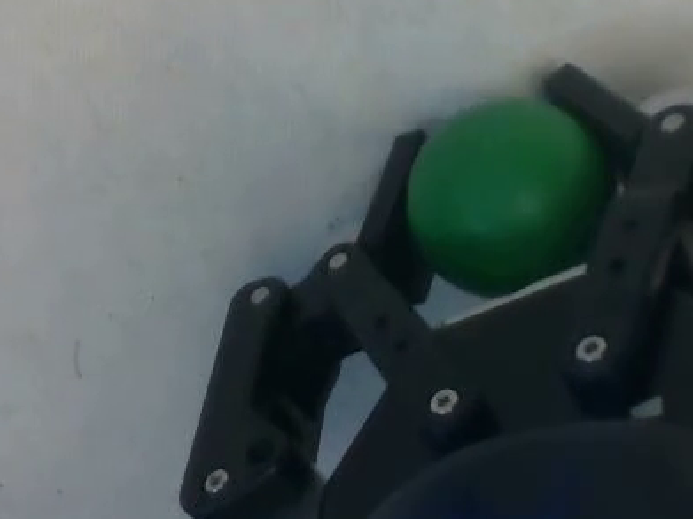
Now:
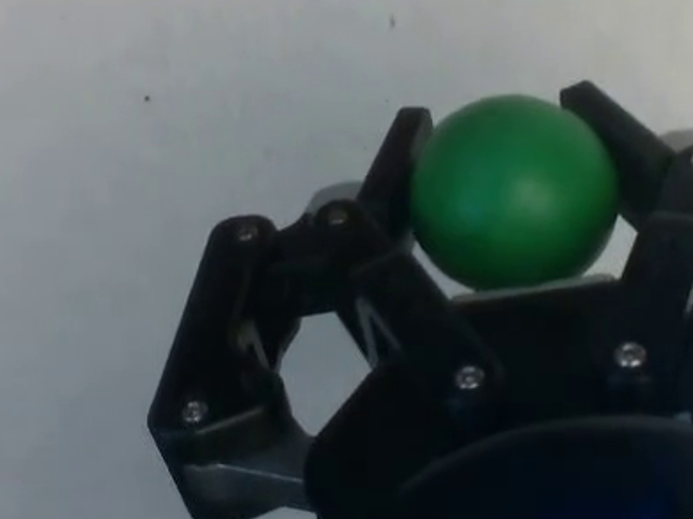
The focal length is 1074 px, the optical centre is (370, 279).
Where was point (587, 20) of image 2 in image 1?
[98, 24]
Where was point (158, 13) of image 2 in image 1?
out of view
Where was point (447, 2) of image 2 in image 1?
out of view
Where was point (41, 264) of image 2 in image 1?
out of view
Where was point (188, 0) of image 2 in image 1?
out of view
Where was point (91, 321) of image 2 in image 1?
out of view
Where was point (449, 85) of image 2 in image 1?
out of view
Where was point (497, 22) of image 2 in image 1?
out of view
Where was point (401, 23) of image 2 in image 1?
out of view
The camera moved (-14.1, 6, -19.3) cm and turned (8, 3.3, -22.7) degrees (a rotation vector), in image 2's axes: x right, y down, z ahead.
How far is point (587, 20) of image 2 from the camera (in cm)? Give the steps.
Match in image 1: (98, 24)
Lens distortion: small
With the camera's turn undone = (98, 24) rotated by (-8, -3.3, 22.7) degrees = (131, 77)
Disparity in x = 131 - 587 = -456 px
Pixels from centre = 131 - 370 = -239 px
Depth = (focal length * move right - pixels from centre * move ahead) / disparity = (1074 * (-14.1) - (-239) * (-19.3)) / (-456) = (-15143.4 - 4612.7) / (-456) = -19756.1 / (-456) = 43.3 cm
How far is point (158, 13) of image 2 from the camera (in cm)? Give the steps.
Match in image 1: out of view, so can't triangulate
Depth ~ 45.5 cm
